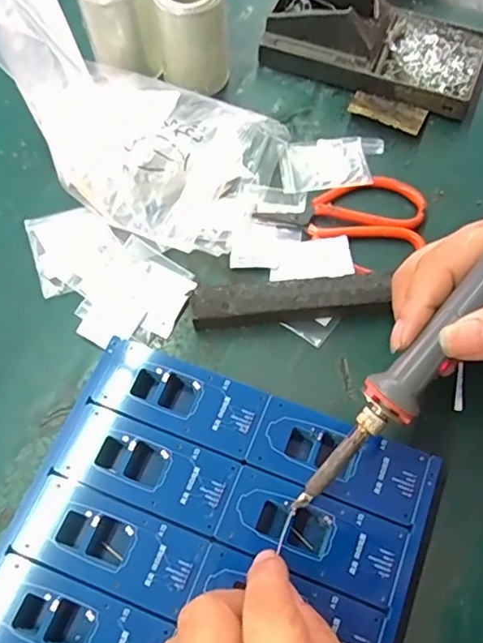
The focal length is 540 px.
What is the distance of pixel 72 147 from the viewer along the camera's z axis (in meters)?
0.373

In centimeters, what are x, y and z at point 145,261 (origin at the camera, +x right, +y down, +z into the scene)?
(-5.9, -3.6, 34.1)

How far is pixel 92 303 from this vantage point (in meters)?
0.335

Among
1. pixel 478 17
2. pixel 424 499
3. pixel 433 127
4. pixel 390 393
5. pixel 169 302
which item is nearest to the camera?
pixel 390 393

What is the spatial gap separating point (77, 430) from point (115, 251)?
4.55 inches

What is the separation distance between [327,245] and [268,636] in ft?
0.762

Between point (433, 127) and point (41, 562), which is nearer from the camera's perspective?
point (41, 562)

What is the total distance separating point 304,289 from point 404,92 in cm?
18.3

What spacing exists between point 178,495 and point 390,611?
11.7cm

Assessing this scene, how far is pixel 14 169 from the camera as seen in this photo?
0.392 metres

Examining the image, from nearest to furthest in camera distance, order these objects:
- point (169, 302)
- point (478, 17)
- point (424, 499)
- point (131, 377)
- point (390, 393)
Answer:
point (390, 393) → point (424, 499) → point (131, 377) → point (169, 302) → point (478, 17)

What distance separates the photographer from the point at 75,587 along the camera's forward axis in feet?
0.841

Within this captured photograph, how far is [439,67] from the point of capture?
1.339 feet

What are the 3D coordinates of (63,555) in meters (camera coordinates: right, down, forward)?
(-0.087, 0.115, 0.262)

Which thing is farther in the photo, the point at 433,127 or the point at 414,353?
the point at 433,127

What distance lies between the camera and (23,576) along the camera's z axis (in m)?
0.257

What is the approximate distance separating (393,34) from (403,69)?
3.4cm

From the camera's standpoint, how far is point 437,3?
0.461 m

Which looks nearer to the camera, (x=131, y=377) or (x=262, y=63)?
(x=131, y=377)

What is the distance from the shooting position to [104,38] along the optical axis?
1.296 feet

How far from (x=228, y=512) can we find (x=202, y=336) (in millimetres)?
109

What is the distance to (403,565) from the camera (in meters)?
0.258

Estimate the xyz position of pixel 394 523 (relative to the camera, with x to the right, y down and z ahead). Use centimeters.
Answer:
(7.8, 10.3, 26.7)
